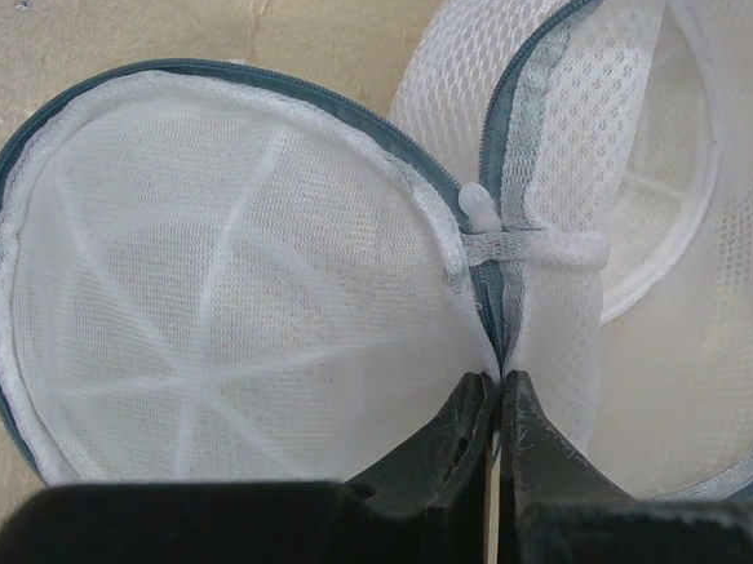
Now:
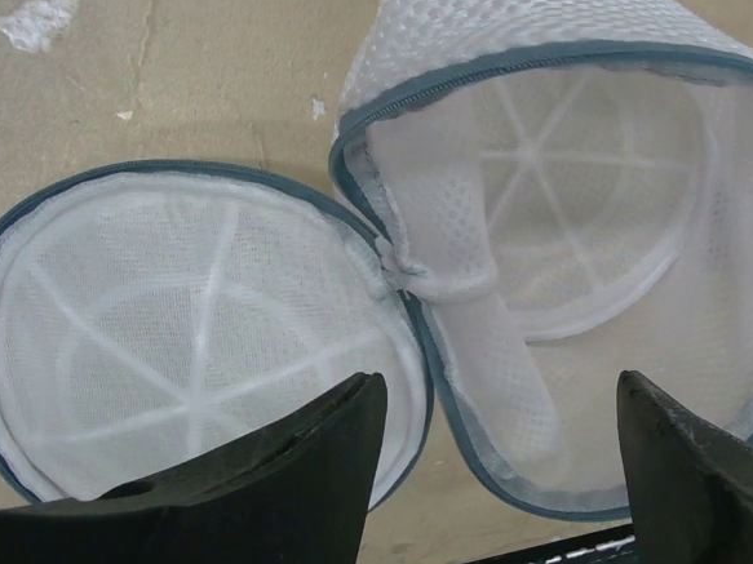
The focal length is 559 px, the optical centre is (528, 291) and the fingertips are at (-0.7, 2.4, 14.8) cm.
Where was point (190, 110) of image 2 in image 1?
[303, 66]
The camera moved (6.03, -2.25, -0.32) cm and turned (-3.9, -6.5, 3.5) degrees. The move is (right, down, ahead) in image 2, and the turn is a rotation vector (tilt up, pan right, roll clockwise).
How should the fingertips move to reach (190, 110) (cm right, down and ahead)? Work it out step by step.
Same point in image 1: (303, 66)
Lens distortion: small
With the camera's turn undone = (303, 66) rotated by (3.9, 6.5, -3.5) degrees = (354, 43)
Parallax in x = 354 - 190 = 164 px
Pixels from centre = 354 - 528 = -174 px
Depth = (focal length · move right - pixels from centre · move ahead) / parallax = (559 · 6.03 - (-174) · (-0.32)) / 164 = (3370.77 - 55.68) / 164 = 3315.09 / 164 = 20.2 cm
Right of the camera ≈ -12.4 cm
Down from the camera ≈ -6.6 cm
From the fingertips = (right, down, depth) - fingertips = (-12.4, -6.6, 20.2) - (-0.7, 2.4, 14.8) = (-11.7, -9.0, 5.4) cm
Would the fingertips close on that exact spot? no
